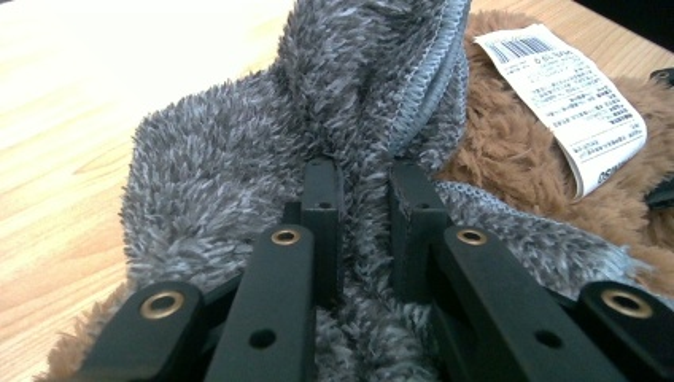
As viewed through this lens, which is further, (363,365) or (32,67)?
(32,67)

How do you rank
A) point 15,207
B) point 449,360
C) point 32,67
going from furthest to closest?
1. point 32,67
2. point 15,207
3. point 449,360

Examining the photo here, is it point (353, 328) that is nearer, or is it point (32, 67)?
point (353, 328)

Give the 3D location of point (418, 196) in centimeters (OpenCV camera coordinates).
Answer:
(2.1, 0.1, 8.9)

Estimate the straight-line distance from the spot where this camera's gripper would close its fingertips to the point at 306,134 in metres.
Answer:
0.033

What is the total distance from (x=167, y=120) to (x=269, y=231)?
9.7cm

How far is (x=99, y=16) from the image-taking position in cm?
30.3

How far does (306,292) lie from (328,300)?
30 millimetres

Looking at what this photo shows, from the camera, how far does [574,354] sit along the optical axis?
48 mm

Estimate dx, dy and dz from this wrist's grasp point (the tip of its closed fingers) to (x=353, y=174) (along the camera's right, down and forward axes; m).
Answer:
(0.001, -0.001, 0.002)

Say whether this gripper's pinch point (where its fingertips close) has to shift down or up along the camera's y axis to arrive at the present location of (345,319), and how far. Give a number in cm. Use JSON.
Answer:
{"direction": "down", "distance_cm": 3.9}

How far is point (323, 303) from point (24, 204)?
0.224 m

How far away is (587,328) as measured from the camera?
0.198ft

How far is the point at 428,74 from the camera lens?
0.103m

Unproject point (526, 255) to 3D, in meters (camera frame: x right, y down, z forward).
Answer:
(0.055, 0.019, 0.099)

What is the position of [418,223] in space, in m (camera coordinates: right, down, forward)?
(0.020, 0.008, 0.083)

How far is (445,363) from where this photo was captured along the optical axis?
71 mm

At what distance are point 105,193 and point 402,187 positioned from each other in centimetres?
20.6

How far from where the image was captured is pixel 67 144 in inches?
9.21

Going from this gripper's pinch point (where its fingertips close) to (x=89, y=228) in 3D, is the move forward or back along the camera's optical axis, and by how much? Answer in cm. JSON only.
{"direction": "forward", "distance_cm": 9.8}

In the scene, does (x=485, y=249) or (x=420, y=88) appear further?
(x=420, y=88)

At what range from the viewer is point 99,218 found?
0.685 ft

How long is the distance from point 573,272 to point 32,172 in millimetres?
293

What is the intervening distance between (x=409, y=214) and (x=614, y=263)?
6.4 centimetres

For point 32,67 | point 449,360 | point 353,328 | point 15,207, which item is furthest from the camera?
point 32,67

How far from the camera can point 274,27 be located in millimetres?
310

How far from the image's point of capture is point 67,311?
0.182 metres
